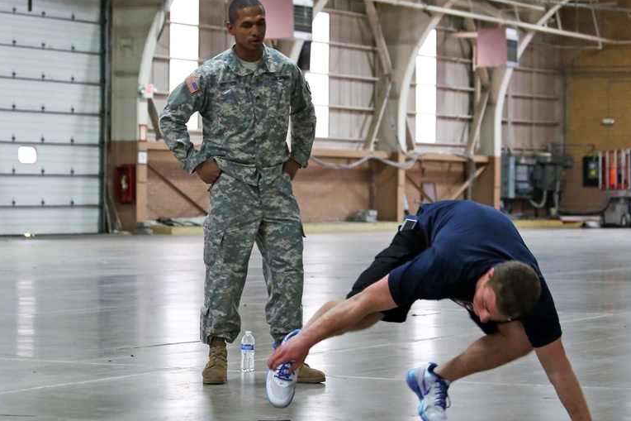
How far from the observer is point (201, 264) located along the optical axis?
691 inches

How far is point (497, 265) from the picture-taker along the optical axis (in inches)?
180

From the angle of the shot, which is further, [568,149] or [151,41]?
[568,149]

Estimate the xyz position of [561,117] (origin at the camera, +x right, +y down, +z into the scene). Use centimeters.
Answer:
(883, -332, 4530)

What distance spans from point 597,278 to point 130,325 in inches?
295

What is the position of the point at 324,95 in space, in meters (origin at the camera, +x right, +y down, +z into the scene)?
(0.27, -3.26, 35.81)

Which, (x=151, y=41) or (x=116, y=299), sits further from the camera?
(x=151, y=41)

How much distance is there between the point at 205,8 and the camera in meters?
32.2

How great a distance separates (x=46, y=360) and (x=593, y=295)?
262 inches

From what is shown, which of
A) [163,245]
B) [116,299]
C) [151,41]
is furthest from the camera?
[151,41]

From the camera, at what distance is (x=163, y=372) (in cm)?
669

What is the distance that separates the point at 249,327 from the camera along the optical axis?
914 cm

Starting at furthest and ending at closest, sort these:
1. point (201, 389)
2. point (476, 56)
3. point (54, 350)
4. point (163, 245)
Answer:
1. point (476, 56)
2. point (163, 245)
3. point (54, 350)
4. point (201, 389)

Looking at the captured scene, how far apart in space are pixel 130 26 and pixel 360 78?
29.0 feet

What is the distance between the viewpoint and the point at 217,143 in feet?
21.4

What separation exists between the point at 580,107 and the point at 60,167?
71.2 ft

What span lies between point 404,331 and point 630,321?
1957mm

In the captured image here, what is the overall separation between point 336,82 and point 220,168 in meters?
30.0

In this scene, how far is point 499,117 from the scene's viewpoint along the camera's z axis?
41.2m

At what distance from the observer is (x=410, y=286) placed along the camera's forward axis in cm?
469

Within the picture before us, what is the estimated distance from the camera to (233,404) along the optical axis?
18.6ft

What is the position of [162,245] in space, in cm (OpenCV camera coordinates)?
(-292, 66, 2397)

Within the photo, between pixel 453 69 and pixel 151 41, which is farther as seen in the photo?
pixel 453 69
